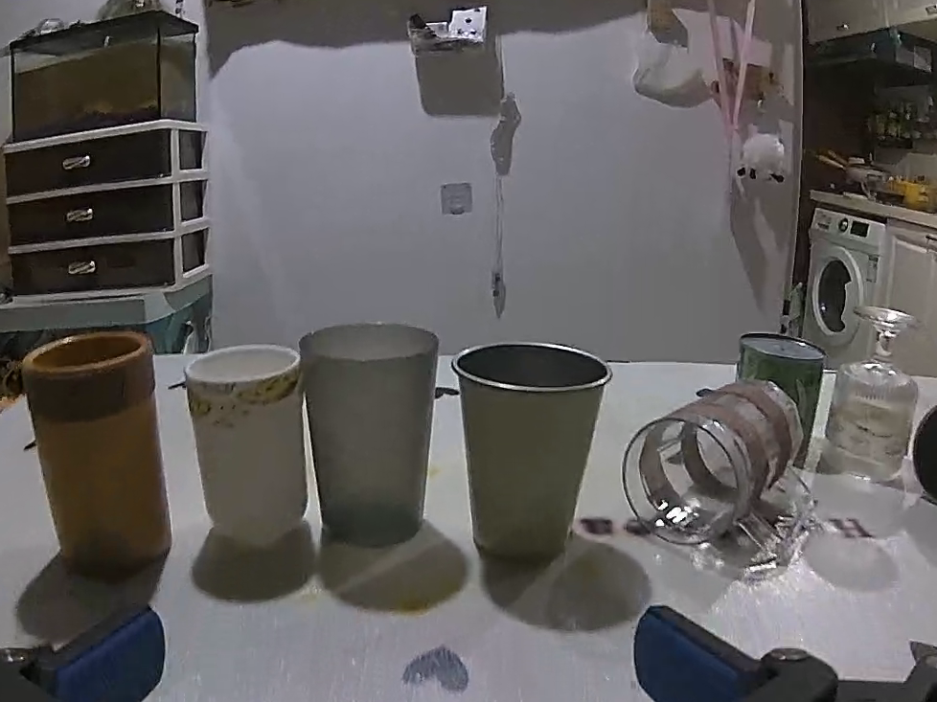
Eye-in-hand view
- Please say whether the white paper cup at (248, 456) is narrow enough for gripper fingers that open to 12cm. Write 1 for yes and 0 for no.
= 1
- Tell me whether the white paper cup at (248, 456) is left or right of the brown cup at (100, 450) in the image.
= right
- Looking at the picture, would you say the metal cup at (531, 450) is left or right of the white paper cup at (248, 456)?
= right
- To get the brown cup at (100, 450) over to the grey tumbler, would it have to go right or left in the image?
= right
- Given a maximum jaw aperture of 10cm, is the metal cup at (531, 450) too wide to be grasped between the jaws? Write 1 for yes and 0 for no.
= 0
